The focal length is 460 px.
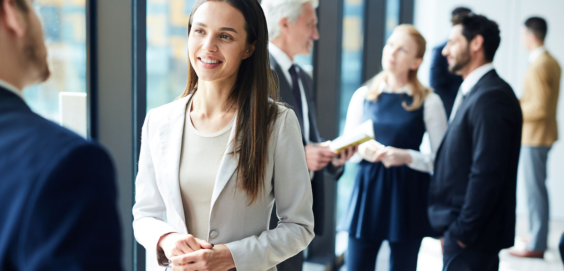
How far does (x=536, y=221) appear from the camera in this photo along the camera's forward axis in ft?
15.8

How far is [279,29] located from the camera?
2.22 metres

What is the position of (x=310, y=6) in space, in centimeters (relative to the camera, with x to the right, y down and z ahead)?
(14, -65, 232)

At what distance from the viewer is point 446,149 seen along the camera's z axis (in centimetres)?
240

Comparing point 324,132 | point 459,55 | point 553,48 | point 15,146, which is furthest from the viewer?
point 553,48

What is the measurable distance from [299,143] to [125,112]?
65cm

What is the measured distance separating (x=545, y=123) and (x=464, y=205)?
3.33 m

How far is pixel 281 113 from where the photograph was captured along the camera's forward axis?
1.42 meters

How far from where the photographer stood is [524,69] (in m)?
6.43

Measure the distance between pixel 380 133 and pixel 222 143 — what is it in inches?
63.5

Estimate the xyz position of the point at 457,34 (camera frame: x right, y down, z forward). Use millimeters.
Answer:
(1037, -598, 2723)

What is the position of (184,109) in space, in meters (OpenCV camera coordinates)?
(-0.30, -0.08, 1.44)

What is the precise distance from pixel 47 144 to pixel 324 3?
10.5ft

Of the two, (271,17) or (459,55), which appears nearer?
(271,17)

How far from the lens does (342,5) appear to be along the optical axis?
3619 millimetres

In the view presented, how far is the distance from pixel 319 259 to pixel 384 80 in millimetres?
1764

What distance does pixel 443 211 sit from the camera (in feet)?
7.85

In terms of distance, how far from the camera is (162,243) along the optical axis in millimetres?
1291

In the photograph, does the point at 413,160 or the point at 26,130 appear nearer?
the point at 26,130

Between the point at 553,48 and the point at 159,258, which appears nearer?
the point at 159,258

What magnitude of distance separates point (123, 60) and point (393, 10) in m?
5.49

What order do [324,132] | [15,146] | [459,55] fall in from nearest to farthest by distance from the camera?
[15,146]
[459,55]
[324,132]

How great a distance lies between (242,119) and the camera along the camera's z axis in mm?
1379
